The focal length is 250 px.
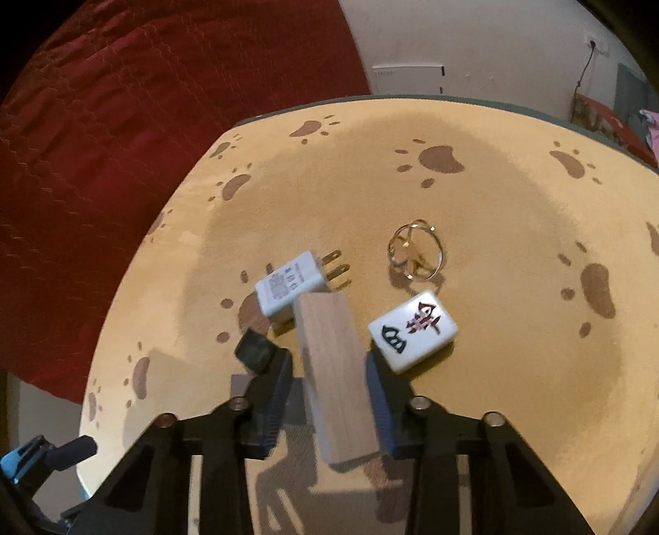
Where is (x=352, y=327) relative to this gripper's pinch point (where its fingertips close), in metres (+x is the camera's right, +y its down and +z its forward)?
(0.010, -0.017, 0.005)

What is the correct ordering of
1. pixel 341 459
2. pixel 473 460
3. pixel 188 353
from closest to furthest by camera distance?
pixel 473 460
pixel 341 459
pixel 188 353

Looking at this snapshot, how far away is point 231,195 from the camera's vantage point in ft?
0.835

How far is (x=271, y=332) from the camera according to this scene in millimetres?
164

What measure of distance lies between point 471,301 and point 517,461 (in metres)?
0.098

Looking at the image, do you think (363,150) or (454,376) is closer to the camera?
(454,376)

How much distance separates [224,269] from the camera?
20.6cm

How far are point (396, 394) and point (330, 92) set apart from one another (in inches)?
40.60

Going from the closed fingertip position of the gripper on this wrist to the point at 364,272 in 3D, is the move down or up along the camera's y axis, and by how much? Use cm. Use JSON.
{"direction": "up", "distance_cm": 4.8}

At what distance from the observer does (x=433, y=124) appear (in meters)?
0.207

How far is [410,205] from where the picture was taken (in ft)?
0.564

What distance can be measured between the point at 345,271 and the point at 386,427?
0.108m

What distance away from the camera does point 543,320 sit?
110mm

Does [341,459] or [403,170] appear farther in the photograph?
[403,170]

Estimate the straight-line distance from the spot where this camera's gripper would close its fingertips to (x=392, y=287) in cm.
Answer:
5.7

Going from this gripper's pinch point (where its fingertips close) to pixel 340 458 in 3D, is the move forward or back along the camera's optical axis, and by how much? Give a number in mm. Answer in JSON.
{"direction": "back", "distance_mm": 32}

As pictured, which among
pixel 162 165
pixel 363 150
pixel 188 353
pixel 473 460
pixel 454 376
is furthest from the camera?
pixel 162 165

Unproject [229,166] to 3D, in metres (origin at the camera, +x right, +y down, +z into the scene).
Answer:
(-0.138, -0.169, 0.295)

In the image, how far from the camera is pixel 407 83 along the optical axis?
40.35 inches

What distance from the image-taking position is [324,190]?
0.677 ft

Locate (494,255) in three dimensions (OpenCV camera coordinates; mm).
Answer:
(104, -22, 137)

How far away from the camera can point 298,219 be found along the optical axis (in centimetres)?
20.1

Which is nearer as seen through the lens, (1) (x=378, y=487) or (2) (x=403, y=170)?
(1) (x=378, y=487)

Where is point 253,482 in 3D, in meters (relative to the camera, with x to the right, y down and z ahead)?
(-0.050, 0.123, 0.122)

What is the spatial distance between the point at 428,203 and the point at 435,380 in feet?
0.400

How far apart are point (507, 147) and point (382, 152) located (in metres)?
0.125

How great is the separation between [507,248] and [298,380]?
15.6 centimetres
